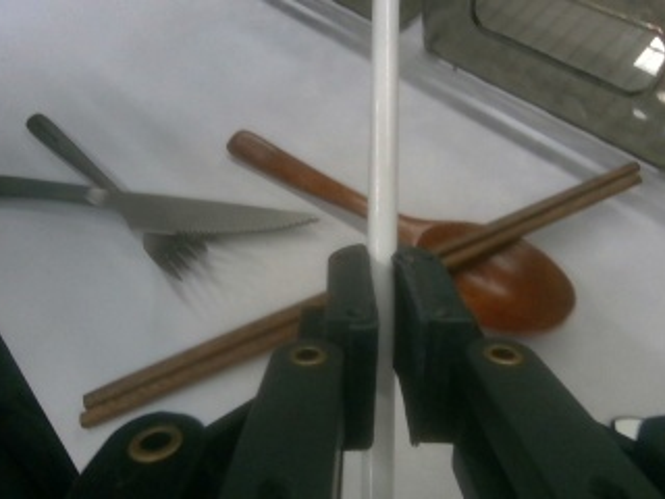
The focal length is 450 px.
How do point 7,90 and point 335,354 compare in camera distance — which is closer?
point 335,354

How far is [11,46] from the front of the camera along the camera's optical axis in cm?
32.7

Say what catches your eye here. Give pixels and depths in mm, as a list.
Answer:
- white chopstick (383, 125): 88 mm

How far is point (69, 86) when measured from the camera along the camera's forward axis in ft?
0.974

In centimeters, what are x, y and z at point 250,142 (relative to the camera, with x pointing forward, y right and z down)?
(23.9, -4.3, -5.6)

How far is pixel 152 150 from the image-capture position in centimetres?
25.9

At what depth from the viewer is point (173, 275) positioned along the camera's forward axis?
220 mm

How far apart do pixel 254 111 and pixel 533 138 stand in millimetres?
149

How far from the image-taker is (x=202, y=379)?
0.195 m

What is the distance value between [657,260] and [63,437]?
0.261 metres

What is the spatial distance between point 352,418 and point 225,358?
12.7 cm

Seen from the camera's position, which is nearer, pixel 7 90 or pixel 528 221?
pixel 528 221

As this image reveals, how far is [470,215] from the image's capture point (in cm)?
20.4

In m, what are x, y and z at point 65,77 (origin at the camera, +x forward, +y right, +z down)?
(0.301, -0.177, -0.114)

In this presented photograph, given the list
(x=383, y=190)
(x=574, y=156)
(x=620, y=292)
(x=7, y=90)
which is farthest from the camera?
(x=7, y=90)

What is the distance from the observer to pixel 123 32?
12.24 inches

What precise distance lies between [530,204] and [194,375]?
15.5 cm

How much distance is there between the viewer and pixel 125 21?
1.035 feet
